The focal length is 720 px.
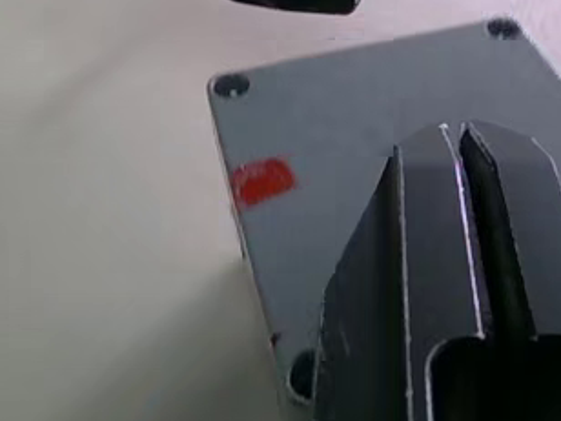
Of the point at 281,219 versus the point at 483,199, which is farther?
the point at 281,219

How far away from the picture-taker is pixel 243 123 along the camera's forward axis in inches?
5.53

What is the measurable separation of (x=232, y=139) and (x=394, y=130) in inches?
1.22

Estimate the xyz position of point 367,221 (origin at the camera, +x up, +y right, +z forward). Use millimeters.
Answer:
(-1, 9, 76)

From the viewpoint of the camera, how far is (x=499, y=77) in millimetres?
142

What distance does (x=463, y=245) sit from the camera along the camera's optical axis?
67 mm

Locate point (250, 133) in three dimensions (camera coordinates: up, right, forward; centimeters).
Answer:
(1.5, -0.5, 13.8)

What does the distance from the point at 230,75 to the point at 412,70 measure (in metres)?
0.038

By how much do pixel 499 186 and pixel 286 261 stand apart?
0.050m

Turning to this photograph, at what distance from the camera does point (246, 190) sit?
0.419 ft

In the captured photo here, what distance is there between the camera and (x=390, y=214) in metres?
0.073

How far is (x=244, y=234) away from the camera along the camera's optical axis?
4.73 inches

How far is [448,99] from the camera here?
5.47 inches

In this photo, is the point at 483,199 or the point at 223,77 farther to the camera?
the point at 223,77

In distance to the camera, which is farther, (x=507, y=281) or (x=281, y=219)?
(x=281, y=219)

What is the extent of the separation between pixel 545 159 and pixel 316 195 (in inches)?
2.13

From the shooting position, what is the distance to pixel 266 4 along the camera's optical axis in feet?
0.595
